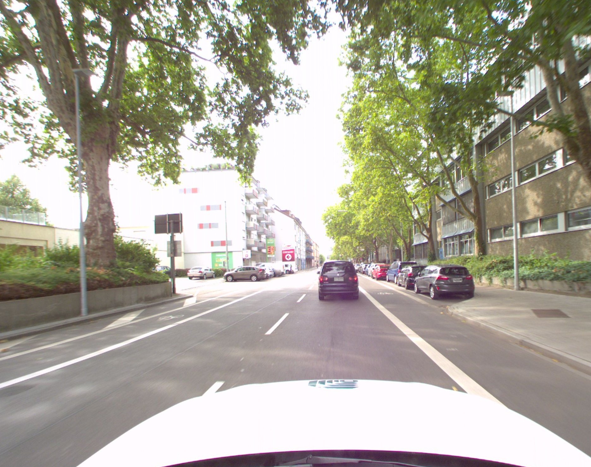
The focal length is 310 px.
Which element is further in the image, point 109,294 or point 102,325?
point 109,294

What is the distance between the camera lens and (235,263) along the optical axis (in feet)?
162

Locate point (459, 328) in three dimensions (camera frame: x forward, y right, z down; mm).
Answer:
(6594, 3855, 2190)

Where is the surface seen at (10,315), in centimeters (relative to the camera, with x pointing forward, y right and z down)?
(936, -790, 234)

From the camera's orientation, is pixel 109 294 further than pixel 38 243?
No

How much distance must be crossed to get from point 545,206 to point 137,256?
2520 cm

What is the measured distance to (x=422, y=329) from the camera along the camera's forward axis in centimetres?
675

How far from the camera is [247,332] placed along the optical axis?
726cm

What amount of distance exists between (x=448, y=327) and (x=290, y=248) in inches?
2658

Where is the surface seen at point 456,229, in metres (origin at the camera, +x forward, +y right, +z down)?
(30.79, 17.15, -0.42)

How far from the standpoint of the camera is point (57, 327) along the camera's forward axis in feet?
32.9

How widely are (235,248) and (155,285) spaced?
33133mm

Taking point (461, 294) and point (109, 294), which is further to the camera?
point (109, 294)

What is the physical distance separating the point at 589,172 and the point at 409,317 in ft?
26.5

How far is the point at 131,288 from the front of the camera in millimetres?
14471

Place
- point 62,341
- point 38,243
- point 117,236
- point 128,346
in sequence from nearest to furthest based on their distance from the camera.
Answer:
1. point 128,346
2. point 62,341
3. point 117,236
4. point 38,243

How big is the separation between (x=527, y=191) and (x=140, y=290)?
24.6 meters

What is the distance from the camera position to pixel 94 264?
48.8ft

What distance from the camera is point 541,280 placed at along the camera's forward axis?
11022 mm

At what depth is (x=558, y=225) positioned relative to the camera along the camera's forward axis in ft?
56.7

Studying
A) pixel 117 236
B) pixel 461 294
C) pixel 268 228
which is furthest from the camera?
pixel 268 228

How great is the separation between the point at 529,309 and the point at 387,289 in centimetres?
936

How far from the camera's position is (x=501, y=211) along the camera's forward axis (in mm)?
23156
